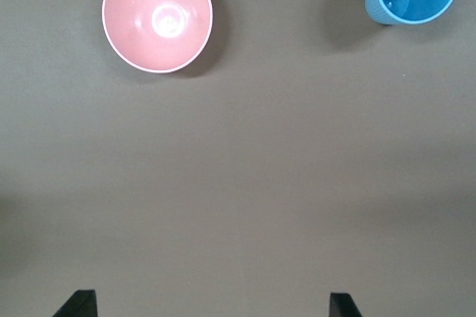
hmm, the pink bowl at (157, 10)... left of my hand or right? Left.
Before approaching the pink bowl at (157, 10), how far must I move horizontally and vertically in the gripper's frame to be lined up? Left by 9.8 centimeters and up by 21.0 centimeters.
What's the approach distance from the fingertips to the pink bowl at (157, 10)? 37.8 centimeters.
